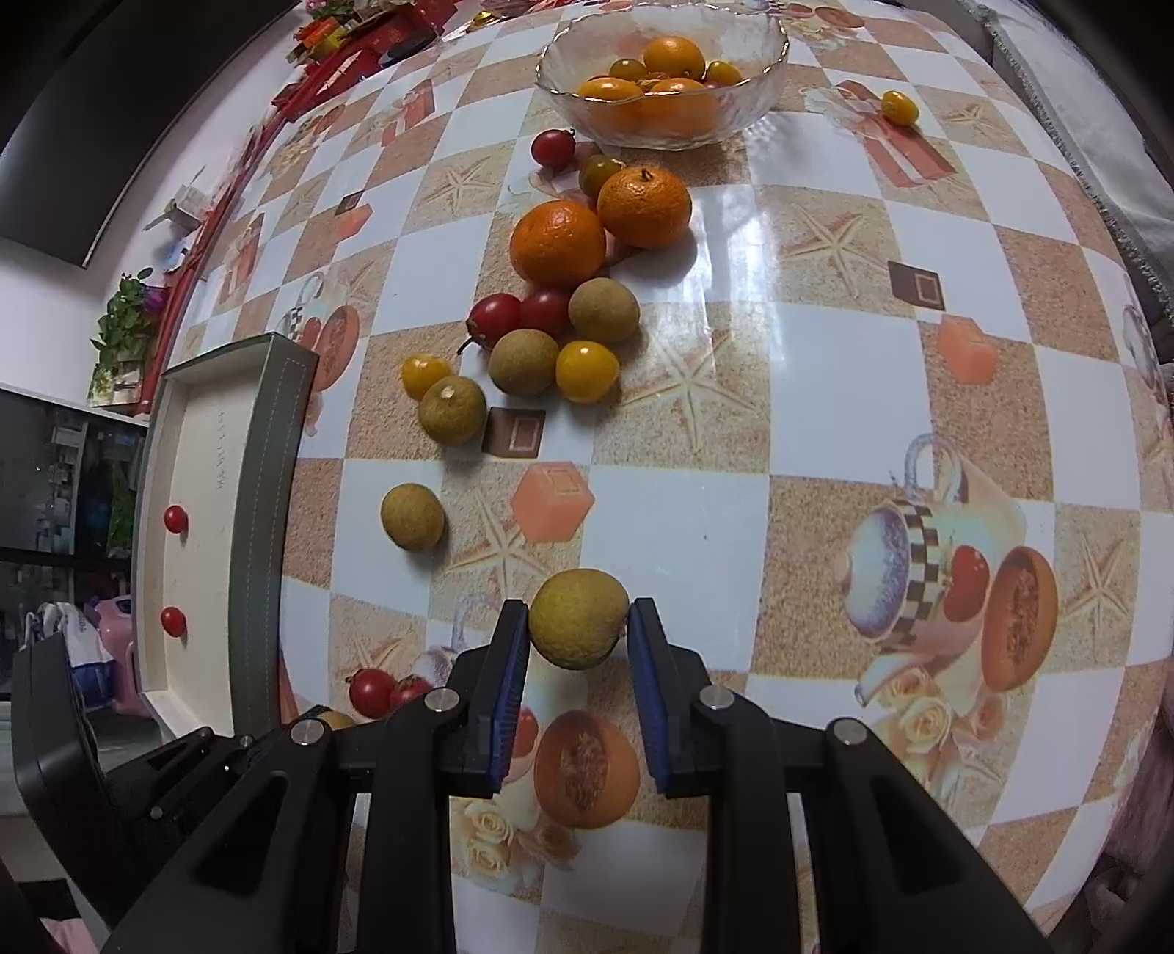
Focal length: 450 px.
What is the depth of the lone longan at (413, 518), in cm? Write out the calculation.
Actual size ≈ 2.8 cm
Edges: (391, 489), (436, 547)
Apparent size = √((436 − 391)² + (547 − 489)²) = 73 px
Distance from the camera = focal length × actual size / apparent size = 450 × 2.8 / 73 = 17.3 cm
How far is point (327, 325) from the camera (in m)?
0.225
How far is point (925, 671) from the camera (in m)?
0.113
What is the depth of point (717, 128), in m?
0.137
